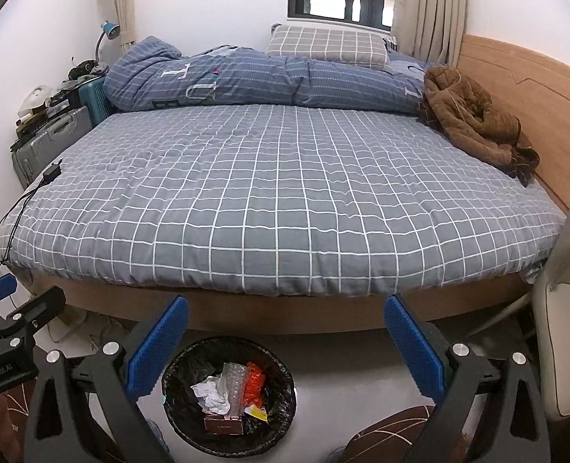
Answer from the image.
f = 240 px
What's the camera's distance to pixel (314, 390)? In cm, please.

60.2 cm

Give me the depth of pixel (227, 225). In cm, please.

36.4 cm

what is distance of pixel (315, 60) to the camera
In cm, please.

86.2 cm

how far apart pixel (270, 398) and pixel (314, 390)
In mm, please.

170 mm

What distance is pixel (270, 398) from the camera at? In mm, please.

500 mm

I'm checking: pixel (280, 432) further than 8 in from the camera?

yep

